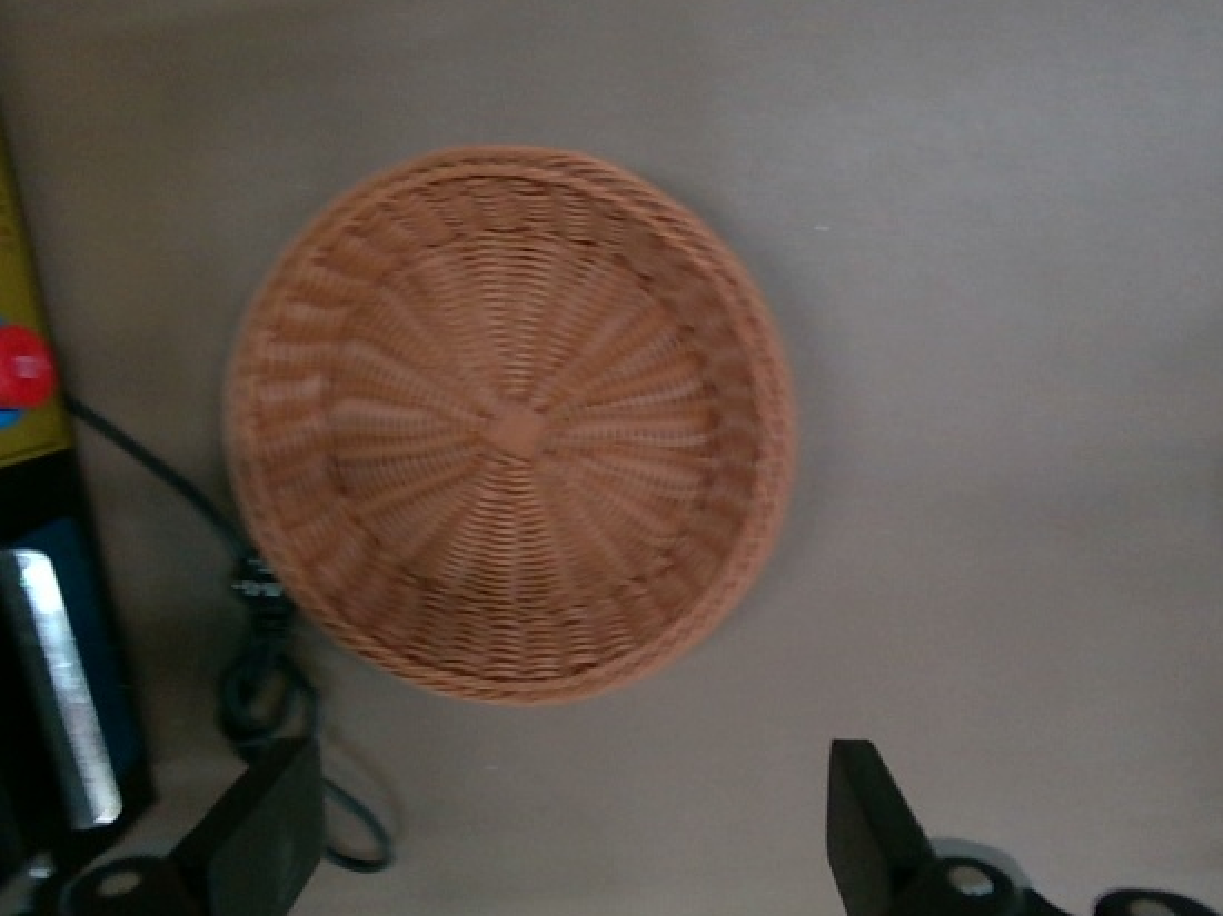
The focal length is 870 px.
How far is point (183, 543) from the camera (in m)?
0.515
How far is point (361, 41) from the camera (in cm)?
45.4
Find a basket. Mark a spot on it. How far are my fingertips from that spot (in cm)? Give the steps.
Where the fingertips would meet: pixel (582, 754), depth: about 16.3 cm
Basket: pixel (510, 401), depth: about 48.2 cm
Ahead = object depth - fingertip depth = 48.2 - 16.3 = 31.9 cm
Right of the fingertips: about -6.4 cm
Down from the fingertips: about -9.5 cm
Total distance = sqrt(ahead^2 + right^2 + down^2) = sqrt(31.9^2 + (-6.4)^2 + (-9.5)^2) = 33.9 cm
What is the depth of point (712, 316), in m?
0.449
